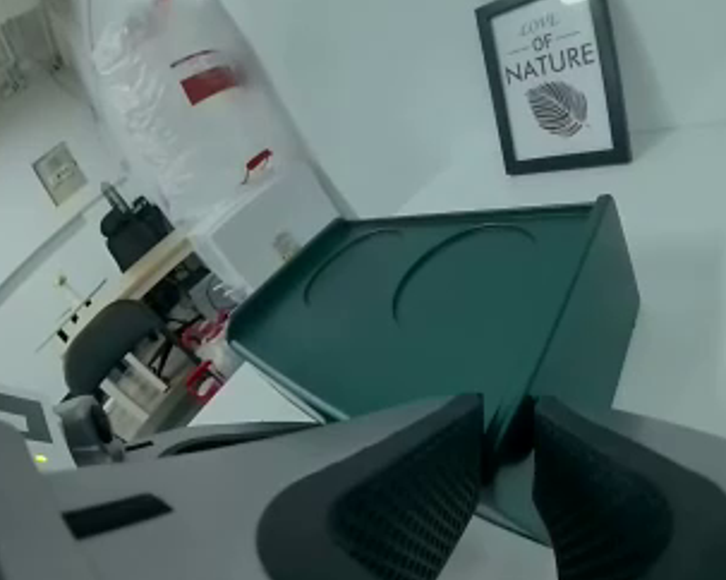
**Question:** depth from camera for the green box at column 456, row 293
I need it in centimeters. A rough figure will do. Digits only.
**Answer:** 16

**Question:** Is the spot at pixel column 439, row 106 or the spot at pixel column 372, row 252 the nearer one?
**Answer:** spot at pixel column 372, row 252

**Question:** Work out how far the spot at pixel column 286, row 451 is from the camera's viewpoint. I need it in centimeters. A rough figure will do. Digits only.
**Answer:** 8

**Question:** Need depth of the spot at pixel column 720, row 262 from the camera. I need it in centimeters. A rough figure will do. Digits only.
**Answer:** 15

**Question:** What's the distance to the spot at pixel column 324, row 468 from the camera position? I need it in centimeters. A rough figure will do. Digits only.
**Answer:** 8

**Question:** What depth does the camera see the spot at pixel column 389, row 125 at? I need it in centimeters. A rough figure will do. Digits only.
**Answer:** 58

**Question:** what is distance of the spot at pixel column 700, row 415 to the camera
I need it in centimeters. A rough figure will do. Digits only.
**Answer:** 12

